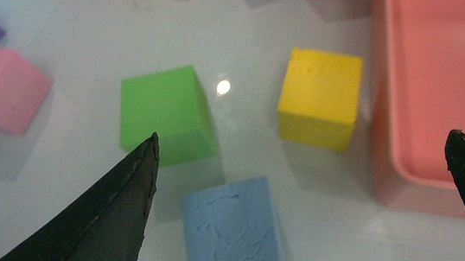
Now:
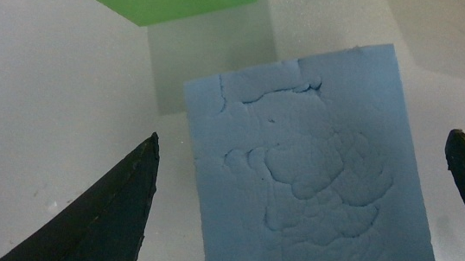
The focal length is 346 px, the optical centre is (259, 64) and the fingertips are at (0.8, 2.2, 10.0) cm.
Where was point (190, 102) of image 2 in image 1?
[183, 204]
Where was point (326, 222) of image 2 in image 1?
[239, 254]
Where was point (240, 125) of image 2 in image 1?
[205, 214]
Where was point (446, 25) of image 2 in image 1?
[314, 164]
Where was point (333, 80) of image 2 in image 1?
[243, 192]
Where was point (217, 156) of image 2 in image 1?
[194, 228]
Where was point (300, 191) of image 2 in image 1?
[229, 241]
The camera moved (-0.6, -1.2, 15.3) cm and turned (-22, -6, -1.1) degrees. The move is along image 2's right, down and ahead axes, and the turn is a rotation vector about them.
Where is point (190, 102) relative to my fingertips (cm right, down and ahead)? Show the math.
Match in image 1: (183, 204)
Lens distortion: small
Without the rotation = (183, 204) rotated by (22, 6, 1.1) degrees = (224, 62)
Shift in y = 62 - 102 = -40 px
Pixels from centre = 62 - 64 = -2 px
Depth = (focal length * move down - pixels from centre * move ahead) / shift = (346 * (-1.2) - (-2) * 15.3) / (-40) = (-415.2 - (-30.6)) / (-40) = -384.6 / (-40) = 9.6 cm
Right of the camera = (x - centre x) * depth / focal length = (190 - 259) * 9.6 / 346 = -1.9 cm
Down from the camera = (y - centre y) * depth / focal length = (102 - 64) * 9.6 / 346 = 1.1 cm
From the fingertips = (right, down, depth) - fingertips = (-1.9, 1.1, 9.6) - (0.8, 2.2, 10.0) = (-2.7, -1.1, -0.4) cm
Would the fingertips close on that exact spot? maybe
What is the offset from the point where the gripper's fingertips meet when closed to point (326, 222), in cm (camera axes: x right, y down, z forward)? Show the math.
Match in image 1: (239, 254)
Lens distortion: small
Without the rotation = (239, 254) rotated by (22, 6, 1.1) degrees = (274, 105)
Shift in y = 105 - 222 = -117 px
Pixels from centre = 105 - 64 = 41 px
Depth = (focal length * move down - pixels from centre * move ahead) / shift = (346 * (-1.2) - 41 * 15.3) / (-117) = (-415.2 - 627.3) / (-117) = -1042.5 / (-117) = 8.9 cm
Right of the camera = (x - centre x) * depth / focal length = (326 - 259) * 8.9 / 346 = 1.7 cm
Down from the camera = (y - centre y) * depth / focal length = (222 - 64) * 8.9 / 346 = 4.1 cm
From the fingertips = (right, down, depth) - fingertips = (1.7, 4.1, 8.9) - (0.8, 2.2, 10.0) = (0.9, 1.9, -1.1) cm
Would the fingertips close on that exact spot? maybe
